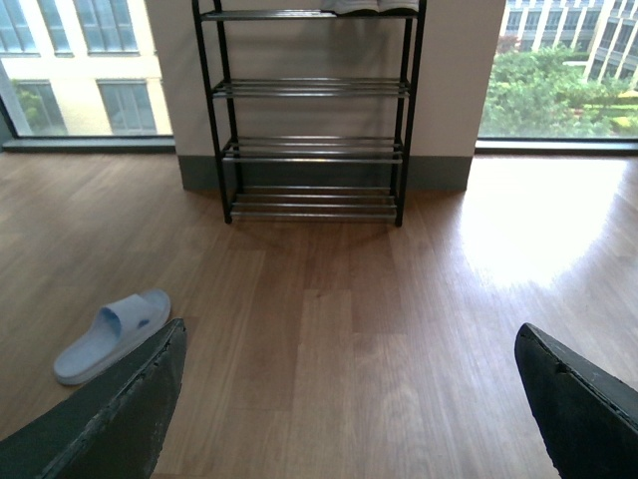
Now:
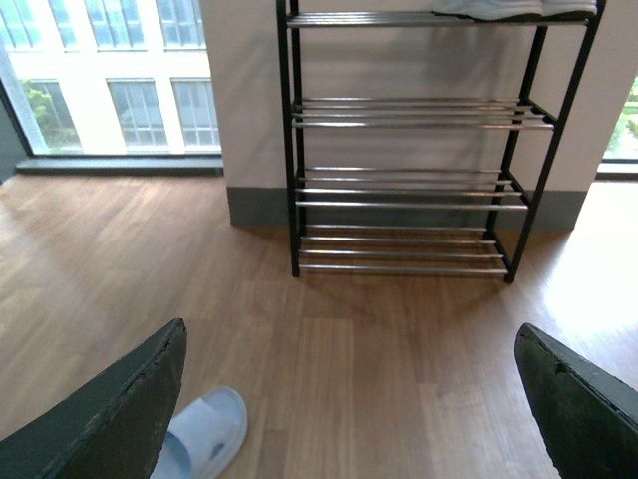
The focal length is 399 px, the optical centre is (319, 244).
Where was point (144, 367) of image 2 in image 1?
on the gripper
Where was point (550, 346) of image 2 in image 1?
on the gripper
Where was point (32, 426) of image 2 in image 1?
on the gripper
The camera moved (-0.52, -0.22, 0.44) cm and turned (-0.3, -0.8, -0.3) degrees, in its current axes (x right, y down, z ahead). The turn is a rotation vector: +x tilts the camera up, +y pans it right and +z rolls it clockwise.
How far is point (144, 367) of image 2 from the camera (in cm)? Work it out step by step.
In image 1: it moves with the camera, so can't triangulate
Depth by eye ≈ 7.8 cm
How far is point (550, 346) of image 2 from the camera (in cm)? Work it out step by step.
In image 1: it moves with the camera, so can't triangulate
Depth by eye ≈ 8.7 cm
